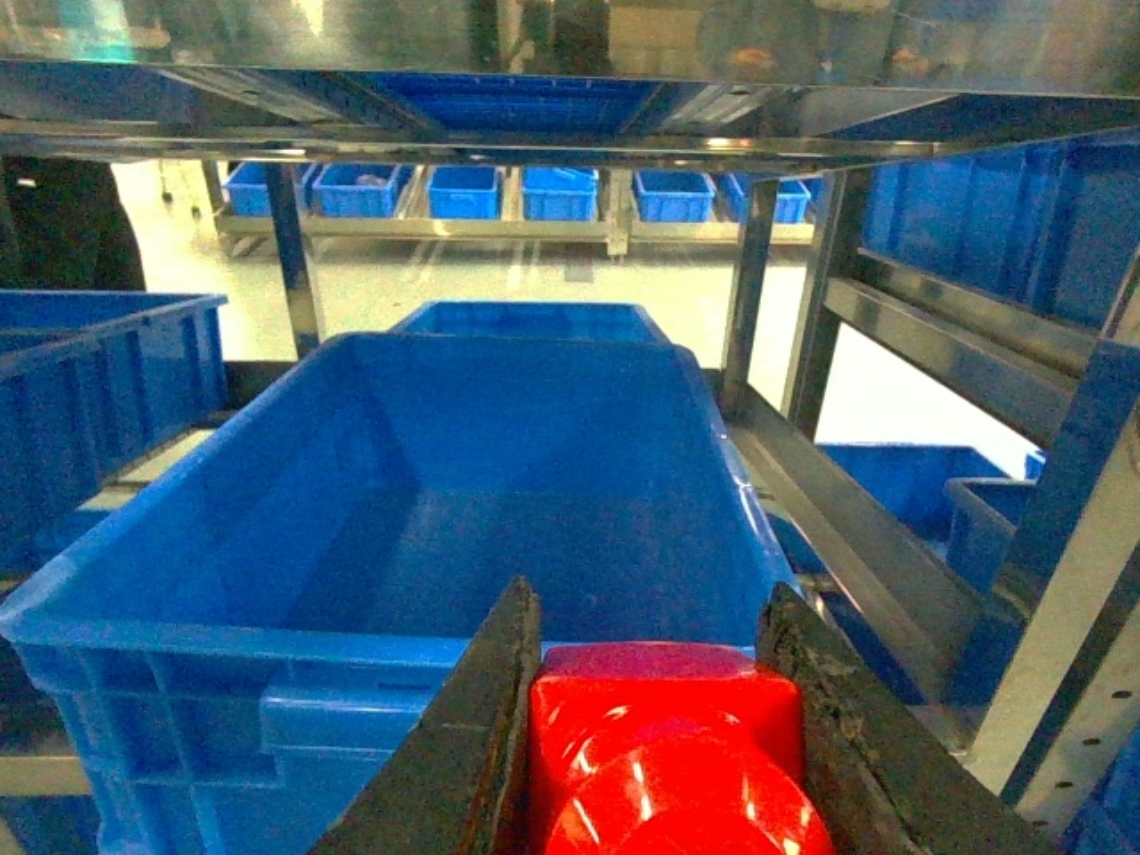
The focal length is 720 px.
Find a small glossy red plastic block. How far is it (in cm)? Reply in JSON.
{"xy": [667, 747], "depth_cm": 6.8}
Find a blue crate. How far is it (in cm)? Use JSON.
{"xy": [236, 702], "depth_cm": 27.8}
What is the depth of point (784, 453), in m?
0.922
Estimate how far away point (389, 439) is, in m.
0.703
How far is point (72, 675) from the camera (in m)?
0.275
